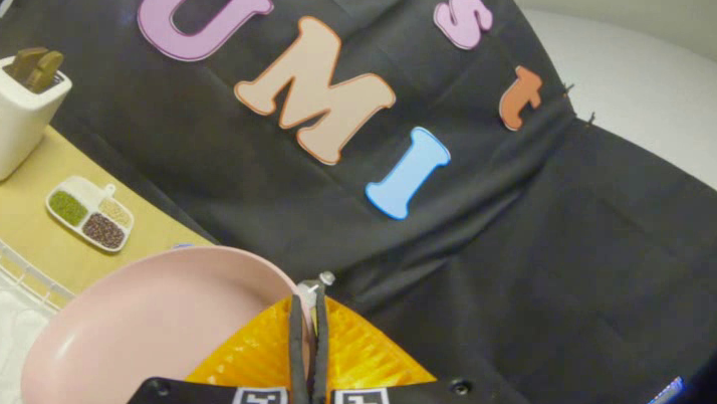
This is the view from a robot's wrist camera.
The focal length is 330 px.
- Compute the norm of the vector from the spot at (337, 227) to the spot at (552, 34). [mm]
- about 2241 millimetres
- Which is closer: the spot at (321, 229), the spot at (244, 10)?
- the spot at (244, 10)
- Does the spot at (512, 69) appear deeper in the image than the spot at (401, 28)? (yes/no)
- yes
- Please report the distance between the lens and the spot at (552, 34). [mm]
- about 1786 millimetres
